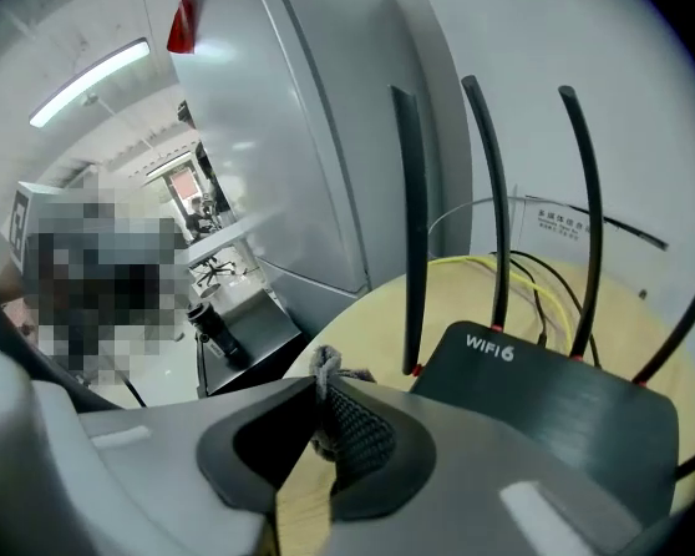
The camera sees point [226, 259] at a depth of 236.8 cm.
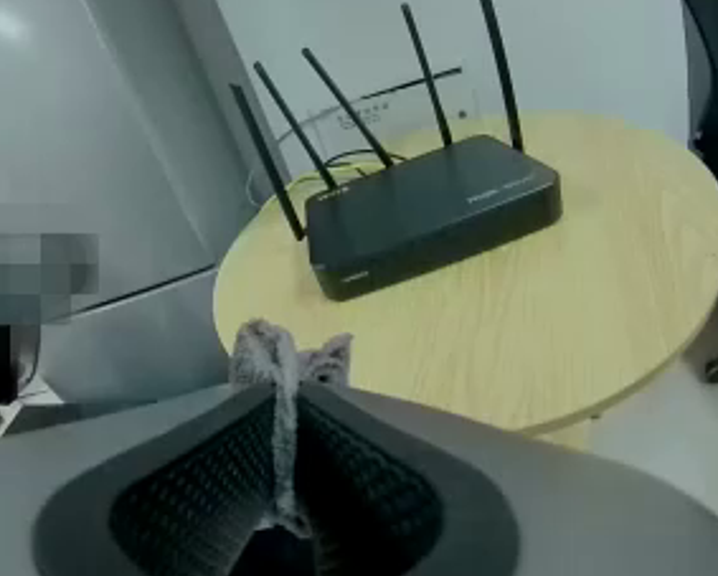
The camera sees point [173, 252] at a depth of 53.2 cm.
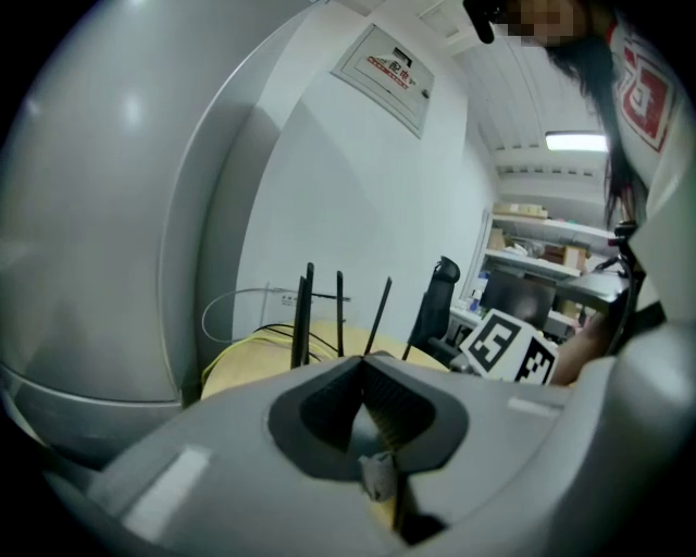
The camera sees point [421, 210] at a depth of 68.0 cm.
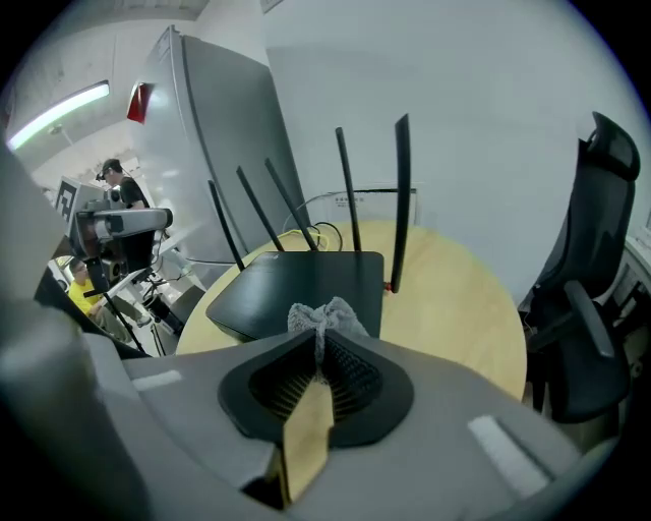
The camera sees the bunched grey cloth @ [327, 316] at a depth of 11.9 cm.
